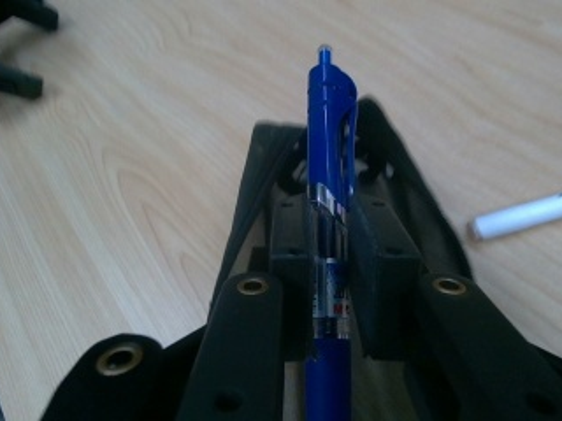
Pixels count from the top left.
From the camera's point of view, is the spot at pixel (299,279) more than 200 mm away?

no

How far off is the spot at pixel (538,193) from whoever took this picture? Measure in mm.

202 mm or so.

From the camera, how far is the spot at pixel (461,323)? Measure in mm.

Depth: 61 mm.

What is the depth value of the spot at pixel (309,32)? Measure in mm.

Roughly 301 mm.

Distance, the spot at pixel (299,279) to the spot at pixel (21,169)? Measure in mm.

304 mm

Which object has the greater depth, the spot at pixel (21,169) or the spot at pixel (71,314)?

The spot at pixel (21,169) is deeper.

